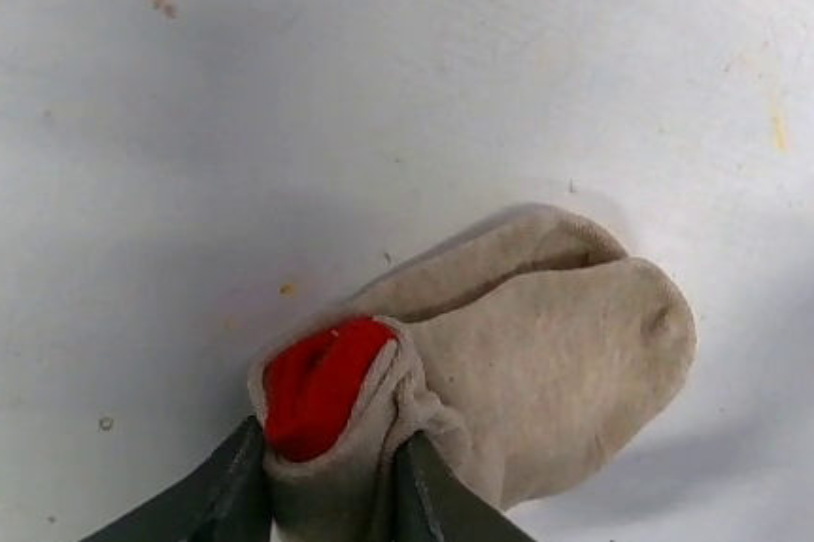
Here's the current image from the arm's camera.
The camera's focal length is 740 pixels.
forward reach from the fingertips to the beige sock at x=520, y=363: 0.027 m.
